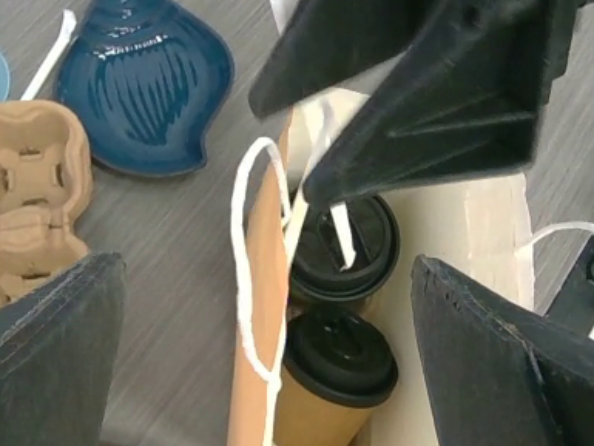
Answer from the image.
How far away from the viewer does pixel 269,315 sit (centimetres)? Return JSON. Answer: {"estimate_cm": 28.2}
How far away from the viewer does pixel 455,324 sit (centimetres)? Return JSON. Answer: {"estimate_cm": 11.5}
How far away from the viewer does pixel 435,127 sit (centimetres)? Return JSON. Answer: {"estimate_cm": 20.1}
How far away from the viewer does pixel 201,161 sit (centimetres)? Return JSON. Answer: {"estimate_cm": 52.9}
